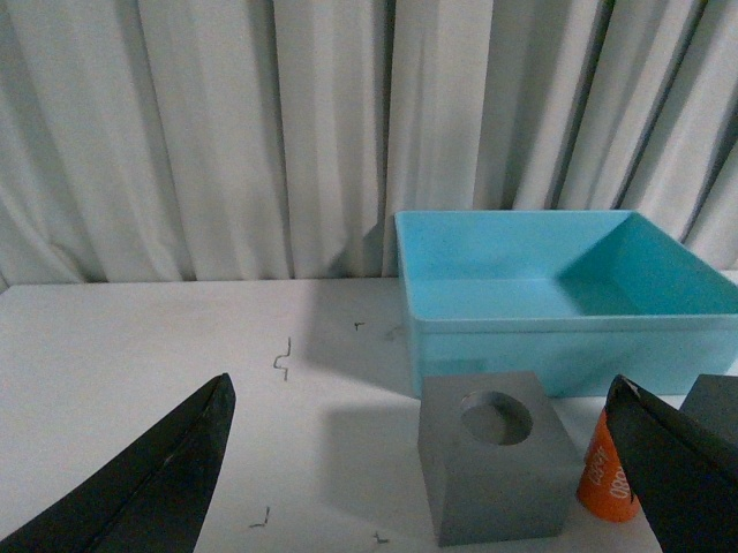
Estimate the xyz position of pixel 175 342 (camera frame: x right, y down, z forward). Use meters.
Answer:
(-0.221, 0.068, 0.526)

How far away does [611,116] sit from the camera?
523 mm

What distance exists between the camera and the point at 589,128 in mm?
537

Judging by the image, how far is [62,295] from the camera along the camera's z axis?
0.610m

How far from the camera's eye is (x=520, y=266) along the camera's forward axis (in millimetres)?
623

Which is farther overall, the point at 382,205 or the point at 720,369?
the point at 382,205

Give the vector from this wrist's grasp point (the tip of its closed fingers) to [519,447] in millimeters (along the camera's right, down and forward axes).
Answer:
(90, 86, 198)

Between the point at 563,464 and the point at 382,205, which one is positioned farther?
the point at 382,205

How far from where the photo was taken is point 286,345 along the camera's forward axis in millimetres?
521

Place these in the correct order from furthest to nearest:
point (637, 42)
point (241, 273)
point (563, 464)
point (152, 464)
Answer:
point (241, 273)
point (637, 42)
point (563, 464)
point (152, 464)

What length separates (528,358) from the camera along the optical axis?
0.411m

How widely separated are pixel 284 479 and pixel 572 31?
51.6 cm

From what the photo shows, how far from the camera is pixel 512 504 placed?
0.304 metres

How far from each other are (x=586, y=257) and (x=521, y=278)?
0.088m

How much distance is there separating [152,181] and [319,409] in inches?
13.64

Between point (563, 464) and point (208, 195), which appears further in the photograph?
point (208, 195)

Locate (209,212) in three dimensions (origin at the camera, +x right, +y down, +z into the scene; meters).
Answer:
(-0.200, -0.089, 0.576)

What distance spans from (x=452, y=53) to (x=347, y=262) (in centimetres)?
28.6

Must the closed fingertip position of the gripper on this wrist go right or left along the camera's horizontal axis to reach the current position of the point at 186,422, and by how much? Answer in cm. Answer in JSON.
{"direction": "left", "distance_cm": 4.1}

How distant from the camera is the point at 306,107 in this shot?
49.8cm

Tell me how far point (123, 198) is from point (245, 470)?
0.366m

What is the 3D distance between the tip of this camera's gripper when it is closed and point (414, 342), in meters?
0.306

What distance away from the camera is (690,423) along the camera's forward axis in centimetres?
8.3

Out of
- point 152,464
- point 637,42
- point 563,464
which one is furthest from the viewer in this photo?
point 637,42

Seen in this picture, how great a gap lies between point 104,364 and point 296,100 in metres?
0.354

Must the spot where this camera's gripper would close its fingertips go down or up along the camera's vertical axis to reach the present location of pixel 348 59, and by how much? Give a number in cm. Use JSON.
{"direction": "up", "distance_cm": 25.6}

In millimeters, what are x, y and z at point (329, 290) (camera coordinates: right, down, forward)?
(-53, 10, 616)
